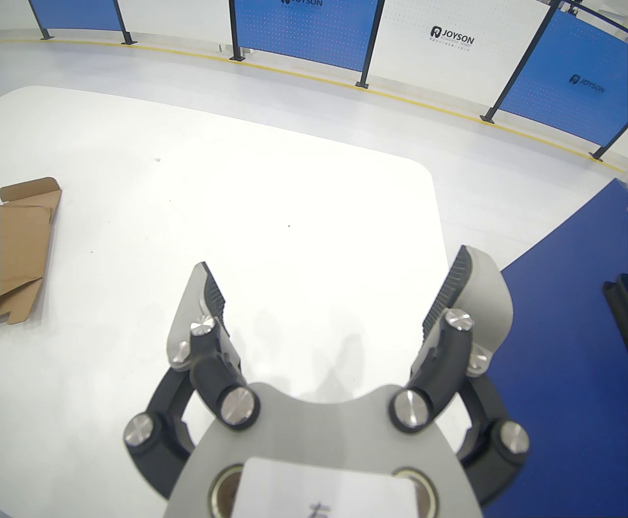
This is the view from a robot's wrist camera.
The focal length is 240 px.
- Range to the spot at pixel (80, 137)?
(A) 105.3cm (B) 38.1cm (C) 63.4cm
- B
- Does the spot at pixel (569, 279) appear closer to the camera than the spot at pixel (110, 54) in this picture?
(A) Yes (B) No
- A
- How far into the scene is the spot at pixel (363, 310), counting from the camera?
(A) 53.8cm (B) 27.0cm
- B
- Guess how far the spot at pixel (206, 40) is from the lens.
(A) 429.9cm (B) 262.4cm (C) 160.2cm (D) 97.8cm
- B
- Work out how far the spot at pixel (182, 379) is from the camera's viewpoint.
(A) 13.1cm (B) 22.2cm (C) 7.8cm (D) 37.5cm
- C
- Estimate how far from the lens the spot at pixel (128, 198) is.
(A) 31.5cm (B) 3.4cm (C) 15.0cm (D) 7.1cm
- A
- Compute the norm of the vector from the spot at pixel (128, 198) to the spot at pixel (206, 40).
(A) 671.0cm (B) 187.4cm (C) 1269.6cm (D) 354.6cm
- D
